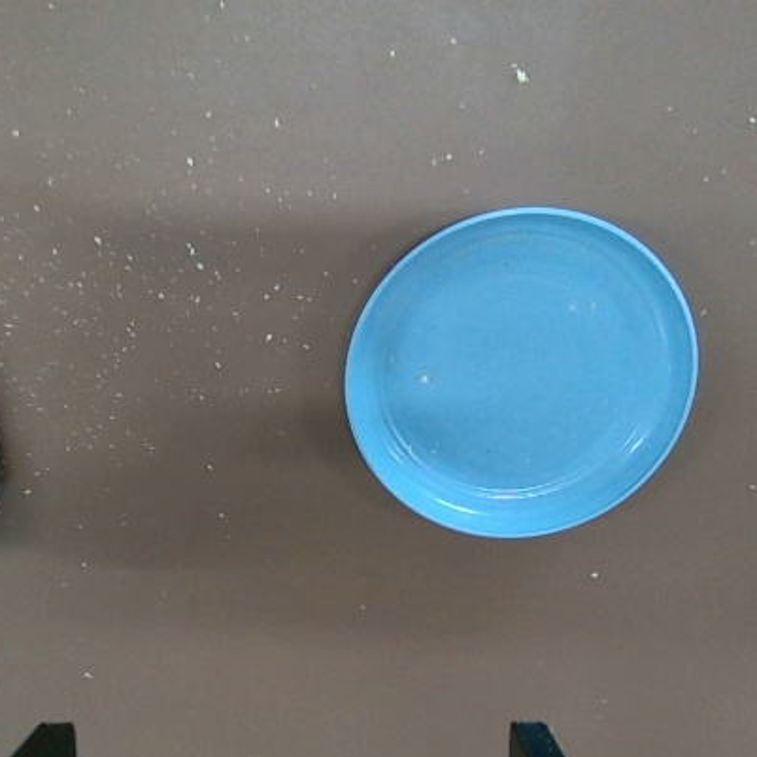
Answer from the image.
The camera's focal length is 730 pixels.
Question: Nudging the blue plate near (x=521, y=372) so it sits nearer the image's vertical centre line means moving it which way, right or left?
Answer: left

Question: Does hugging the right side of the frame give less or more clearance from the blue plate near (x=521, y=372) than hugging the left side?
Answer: less

